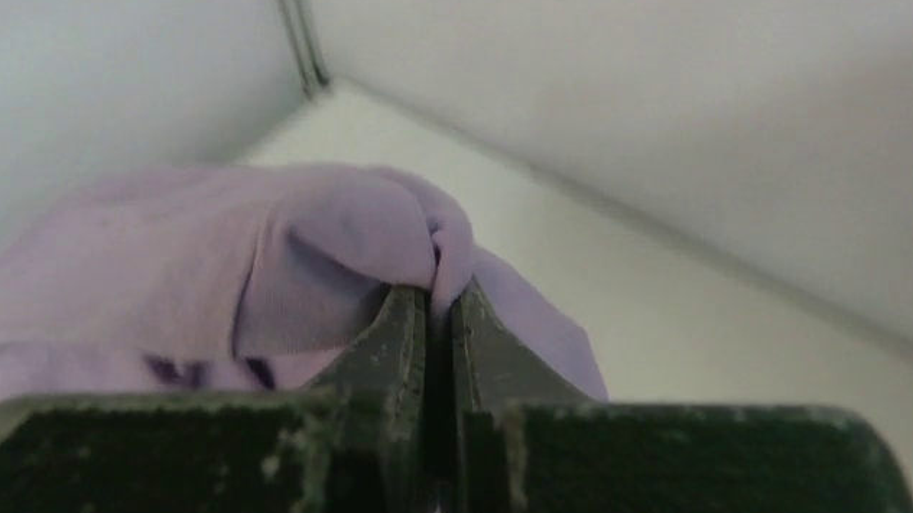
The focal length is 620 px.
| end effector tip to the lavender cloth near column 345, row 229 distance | 1.2 inches. |
